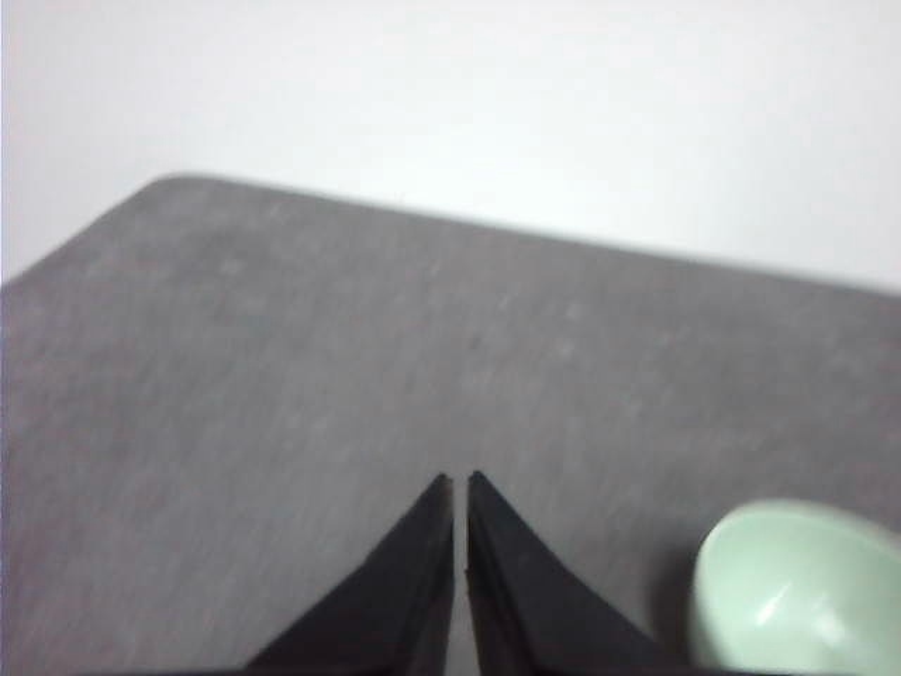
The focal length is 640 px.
Looking down the gripper's axis, the fingertips are behind the green bowl @ (796,592) by 0.150 meters.
Lining up the fingers on the green bowl @ (796,592) means moving them 0.165 meters right and 0.159 meters down.
